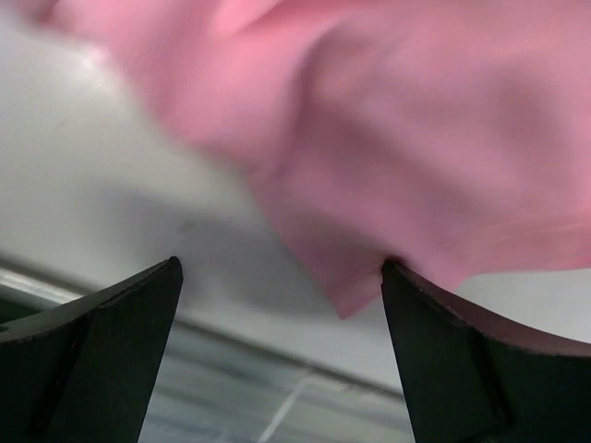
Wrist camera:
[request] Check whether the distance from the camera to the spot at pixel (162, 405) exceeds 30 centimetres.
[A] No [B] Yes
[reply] [A] No
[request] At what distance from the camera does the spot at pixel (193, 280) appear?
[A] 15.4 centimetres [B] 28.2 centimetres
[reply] [A] 15.4 centimetres
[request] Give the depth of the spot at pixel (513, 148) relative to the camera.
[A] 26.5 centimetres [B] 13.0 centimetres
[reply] [B] 13.0 centimetres
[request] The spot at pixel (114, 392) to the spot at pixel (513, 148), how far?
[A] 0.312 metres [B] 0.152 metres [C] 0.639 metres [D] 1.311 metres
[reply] [B] 0.152 metres
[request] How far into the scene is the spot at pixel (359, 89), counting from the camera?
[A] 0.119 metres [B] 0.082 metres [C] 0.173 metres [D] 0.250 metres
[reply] [A] 0.119 metres
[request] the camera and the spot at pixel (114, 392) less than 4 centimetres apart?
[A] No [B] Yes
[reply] [A] No
